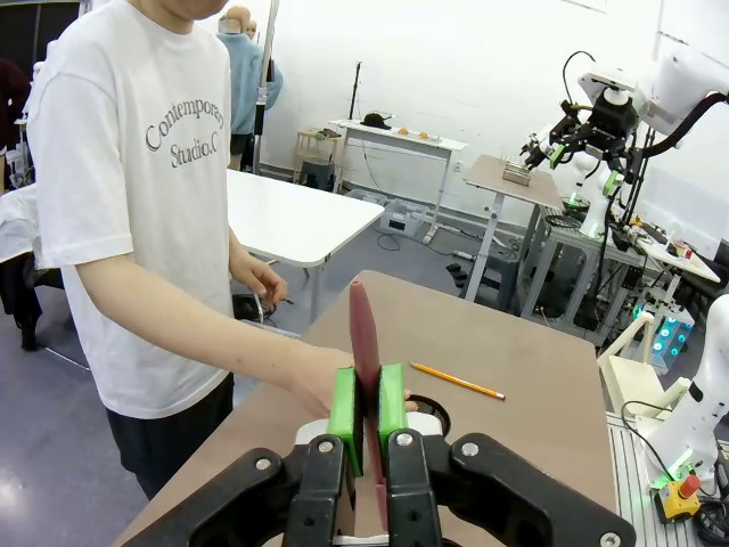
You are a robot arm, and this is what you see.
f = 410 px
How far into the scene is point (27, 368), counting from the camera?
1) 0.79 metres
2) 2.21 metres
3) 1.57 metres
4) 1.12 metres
3
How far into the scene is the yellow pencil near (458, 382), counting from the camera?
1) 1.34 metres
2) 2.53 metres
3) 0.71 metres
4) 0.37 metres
3
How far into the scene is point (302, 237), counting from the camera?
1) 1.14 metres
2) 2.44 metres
1
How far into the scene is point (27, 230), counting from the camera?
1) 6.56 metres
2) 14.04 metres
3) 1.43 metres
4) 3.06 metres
3
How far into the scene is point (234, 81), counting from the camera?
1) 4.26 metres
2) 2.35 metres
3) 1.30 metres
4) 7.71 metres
2
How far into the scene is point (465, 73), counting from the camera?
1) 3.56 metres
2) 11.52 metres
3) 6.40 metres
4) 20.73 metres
1
